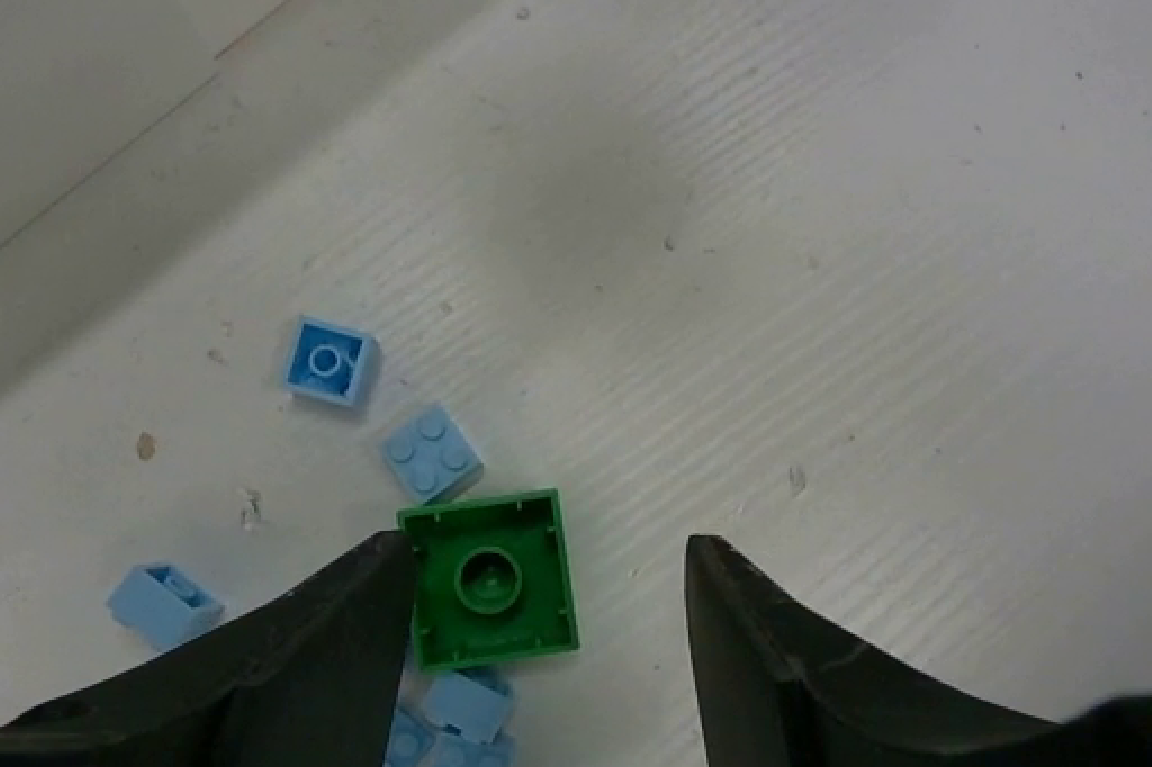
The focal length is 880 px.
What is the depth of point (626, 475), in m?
0.20
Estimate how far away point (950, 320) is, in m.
0.20
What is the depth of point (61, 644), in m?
0.19
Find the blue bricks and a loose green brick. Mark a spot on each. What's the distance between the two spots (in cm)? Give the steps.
Blue bricks: pixel (433, 448), depth ≈ 18.5 cm
Loose green brick: pixel (493, 576), depth ≈ 17.6 cm
Offset across the image ≈ 2.9 cm
Depth offset = 18.5 - 17.6 = 0.9 cm
Total distance = √(offset across the image² + depth offset²) = √(2.9² + 0.9²) = 3.0 cm
